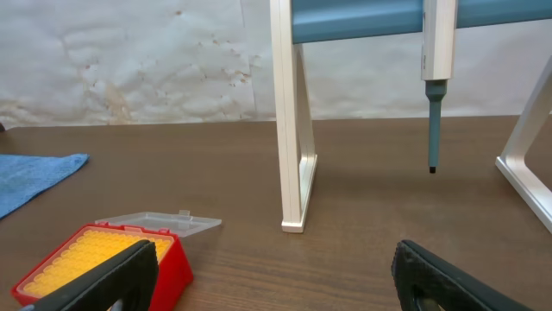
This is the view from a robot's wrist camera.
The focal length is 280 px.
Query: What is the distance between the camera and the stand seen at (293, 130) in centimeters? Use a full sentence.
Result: Looking through the camera, the stand seen at (293, 130) is about 31.2 cm away.
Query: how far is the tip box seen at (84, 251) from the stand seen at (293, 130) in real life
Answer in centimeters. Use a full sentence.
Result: The stand seen at (293, 130) and the tip box seen at (84, 251) sit about 24.6 cm from each other.
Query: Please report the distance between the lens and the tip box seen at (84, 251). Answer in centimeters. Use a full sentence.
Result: The tip box seen at (84, 251) has a depth from the camera of 27.9 cm.
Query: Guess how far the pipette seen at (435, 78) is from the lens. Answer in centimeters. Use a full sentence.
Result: Judging by eye, the pipette seen at (435, 78) is 24.5 cm from the camera.
